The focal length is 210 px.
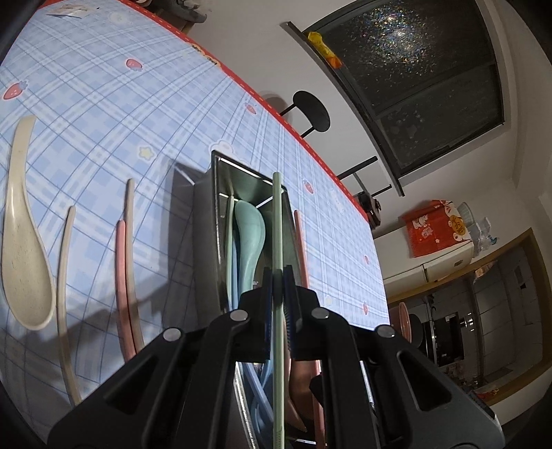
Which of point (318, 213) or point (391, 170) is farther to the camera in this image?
point (391, 170)

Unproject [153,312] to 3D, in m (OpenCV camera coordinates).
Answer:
(-0.079, 0.058, 0.111)

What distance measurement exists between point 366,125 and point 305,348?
4.522 ft

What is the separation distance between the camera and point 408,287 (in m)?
1.662

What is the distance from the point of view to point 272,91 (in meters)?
1.014

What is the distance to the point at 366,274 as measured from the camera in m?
0.463

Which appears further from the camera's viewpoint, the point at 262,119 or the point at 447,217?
the point at 447,217

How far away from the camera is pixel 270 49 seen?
0.816 metres

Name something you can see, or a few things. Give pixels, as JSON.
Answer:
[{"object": "thin green chopstick", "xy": [278, 224]}]

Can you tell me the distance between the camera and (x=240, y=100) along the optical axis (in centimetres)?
32.7

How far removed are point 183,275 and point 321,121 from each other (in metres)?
1.012

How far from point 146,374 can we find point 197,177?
173 millimetres

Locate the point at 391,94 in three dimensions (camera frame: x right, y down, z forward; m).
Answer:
(0.758, -0.838, 1.064)

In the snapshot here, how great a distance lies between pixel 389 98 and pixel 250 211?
1435mm

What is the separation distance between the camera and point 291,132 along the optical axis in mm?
455

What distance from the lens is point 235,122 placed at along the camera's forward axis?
283 millimetres

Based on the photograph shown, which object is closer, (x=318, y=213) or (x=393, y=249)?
(x=318, y=213)

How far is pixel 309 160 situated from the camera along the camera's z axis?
1.515ft
